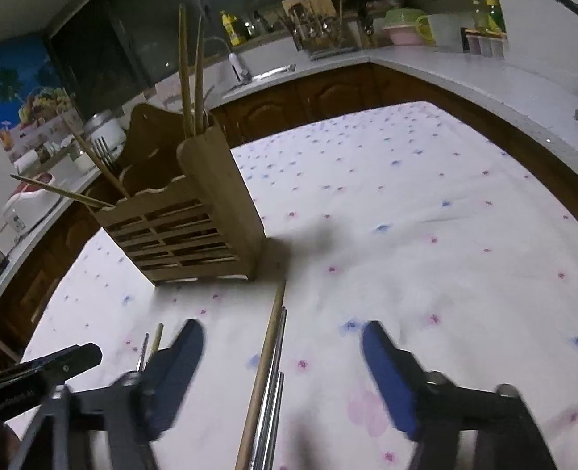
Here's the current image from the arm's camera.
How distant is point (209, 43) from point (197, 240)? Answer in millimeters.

About 1729 mm.

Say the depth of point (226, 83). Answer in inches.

Around 61.1 in.

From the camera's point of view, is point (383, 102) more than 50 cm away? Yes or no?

yes

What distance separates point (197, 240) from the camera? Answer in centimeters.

Looks like 23.1 cm.

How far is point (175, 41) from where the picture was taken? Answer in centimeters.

Around 148.8 cm.

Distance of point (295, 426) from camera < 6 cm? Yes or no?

no

